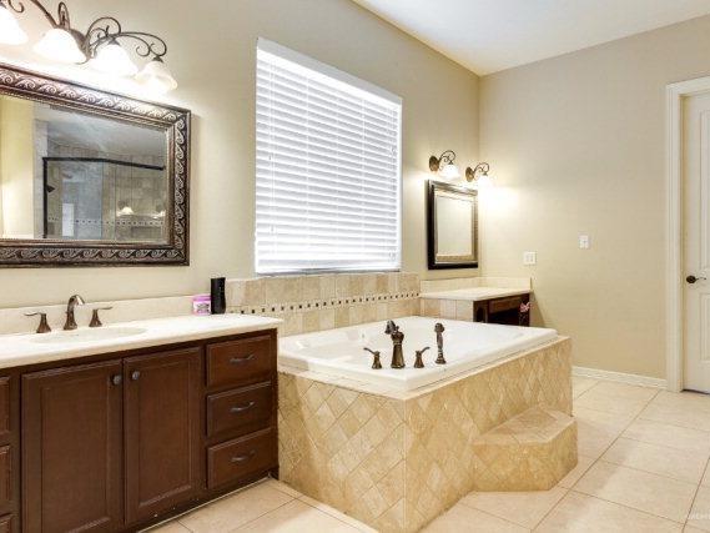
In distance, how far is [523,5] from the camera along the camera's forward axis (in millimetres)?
3393

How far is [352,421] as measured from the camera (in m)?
1.97

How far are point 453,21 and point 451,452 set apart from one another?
122 inches

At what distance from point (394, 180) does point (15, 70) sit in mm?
2491

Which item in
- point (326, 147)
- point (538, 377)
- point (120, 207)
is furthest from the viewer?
point (326, 147)

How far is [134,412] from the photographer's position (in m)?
1.79

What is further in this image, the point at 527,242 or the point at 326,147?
the point at 527,242

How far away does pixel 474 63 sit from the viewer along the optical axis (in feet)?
14.7

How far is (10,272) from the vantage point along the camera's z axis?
76.2 inches

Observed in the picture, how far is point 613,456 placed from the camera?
8.39ft

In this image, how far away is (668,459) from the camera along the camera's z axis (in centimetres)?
250

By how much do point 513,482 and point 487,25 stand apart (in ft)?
10.6

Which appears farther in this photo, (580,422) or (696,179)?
(696,179)

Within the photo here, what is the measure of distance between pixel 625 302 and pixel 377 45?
2.85 m

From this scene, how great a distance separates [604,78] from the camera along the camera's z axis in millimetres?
4030

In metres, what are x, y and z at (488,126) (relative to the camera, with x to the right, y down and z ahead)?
(1.31, -1.37, 4.74)

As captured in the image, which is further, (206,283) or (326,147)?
(326,147)

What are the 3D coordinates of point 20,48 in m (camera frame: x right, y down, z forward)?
(-1.35, -0.88, 1.96)

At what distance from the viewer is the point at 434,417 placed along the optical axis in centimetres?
195

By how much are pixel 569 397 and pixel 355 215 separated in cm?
183

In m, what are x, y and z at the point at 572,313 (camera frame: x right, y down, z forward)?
(1.92, 0.42, 4.25)

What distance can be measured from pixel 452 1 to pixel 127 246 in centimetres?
267

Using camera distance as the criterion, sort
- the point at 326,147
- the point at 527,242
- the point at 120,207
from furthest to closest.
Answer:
the point at 527,242 → the point at 326,147 → the point at 120,207
